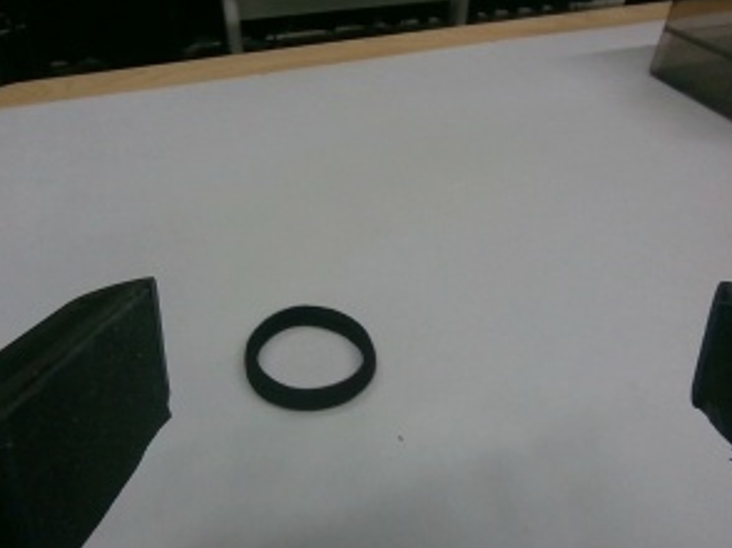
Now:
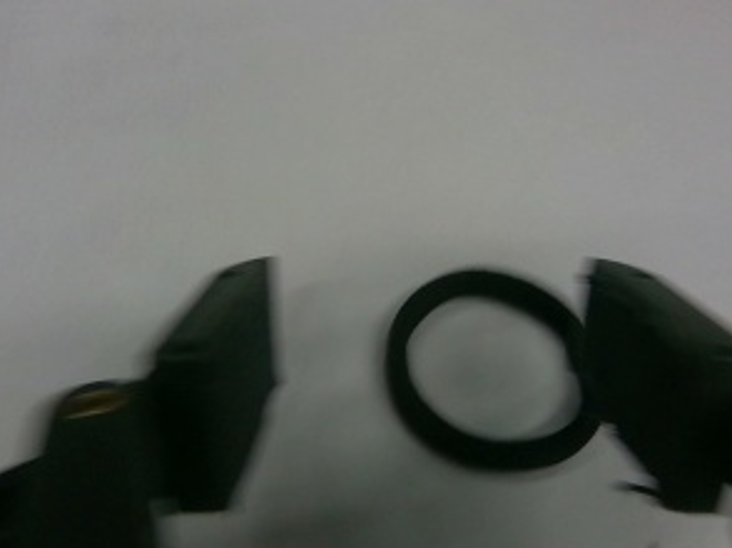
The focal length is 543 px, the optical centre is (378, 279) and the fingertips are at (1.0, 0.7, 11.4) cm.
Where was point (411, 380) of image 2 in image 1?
[260, 369]
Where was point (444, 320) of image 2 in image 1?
[282, 340]
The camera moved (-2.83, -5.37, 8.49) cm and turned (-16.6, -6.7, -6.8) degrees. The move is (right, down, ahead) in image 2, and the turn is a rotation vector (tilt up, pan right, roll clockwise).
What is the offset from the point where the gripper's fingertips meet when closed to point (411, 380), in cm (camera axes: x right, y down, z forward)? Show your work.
Match in image 1: (260, 369)
Lens distortion: small
With the camera's turn undone = (260, 369) rotated by (16.6, 6.7, 6.8) degrees = (325, 200)
Parallax in y = 200 - 380 = -180 px
Pixels from centre = 200 - 279 = -79 px
Depth = (focal length * move down - pixels from centre * move ahead) / parallax = (543 * (-5.37) - (-79) * 8.49) / (-180) = (-2915.91 - (-670.71)) / (-180) = -2245.2 / (-180) = 12.5 cm
Right of the camera = (x - centre x) * depth / focal length = (411 - 378) * 12.5 / 543 = 0.8 cm
Down from the camera = (y - centre y) * depth / focal length = (380 - 279) * 12.5 / 543 = 2.3 cm
From the fingertips = (right, down, depth) - fingertips = (0.8, 2.3, 12.5) - (1.0, 0.7, 11.4) = (-0.2, 1.6, 1.1) cm
Between the fingers? no
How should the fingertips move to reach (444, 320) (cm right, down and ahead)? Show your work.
Match in image 1: (282, 340)
Lens distortion: small
With the camera's turn undone = (282, 340) rotated by (16.6, 6.7, 6.8) degrees = (349, 174)
Parallax in y = 174 - 320 = -146 px
Pixels from centre = 174 - 279 = -105 px
Depth = (focal length * move down - pixels from centre * move ahead) / parallax = (543 * (-5.37) - (-105) * 8.49) / (-146) = (-2915.91 - (-891.45)) / (-146) = -2024.46 / (-146) = 13.9 cm
Right of the camera = (x - centre x) * depth / focal length = (444 - 378) * 13.9 / 543 = 1.7 cm
Down from the camera = (y - centre y) * depth / focal length = (320 - 279) * 13.9 / 543 = 1.0 cm
From the fingertips = (right, down, depth) - fingertips = (1.7, 1.0, 13.9) - (1.0, 0.7, 11.4) = (0.7, 0.3, 2.5) cm
Between the fingers? no
